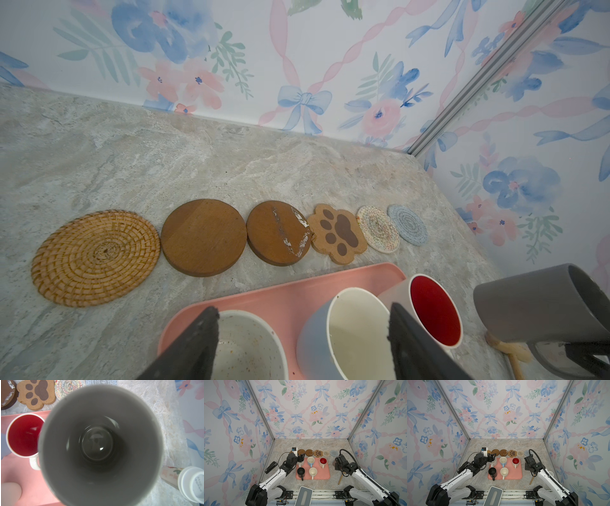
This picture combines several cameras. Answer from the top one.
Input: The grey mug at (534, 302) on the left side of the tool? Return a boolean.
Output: False
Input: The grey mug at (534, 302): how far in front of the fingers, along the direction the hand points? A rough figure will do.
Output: About 0.12 metres
